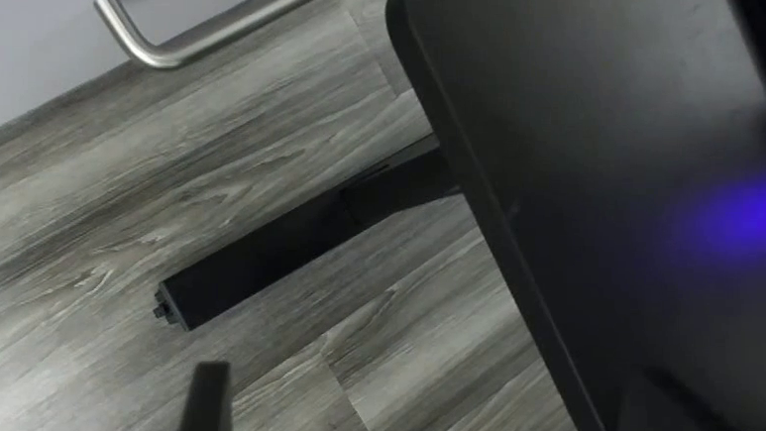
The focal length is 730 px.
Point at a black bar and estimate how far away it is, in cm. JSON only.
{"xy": [230, 285], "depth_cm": 90.8}
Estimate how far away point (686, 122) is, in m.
0.28
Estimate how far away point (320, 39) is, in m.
1.05
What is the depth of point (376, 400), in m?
1.07
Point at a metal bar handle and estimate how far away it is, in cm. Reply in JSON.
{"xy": [168, 55], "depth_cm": 23.1}
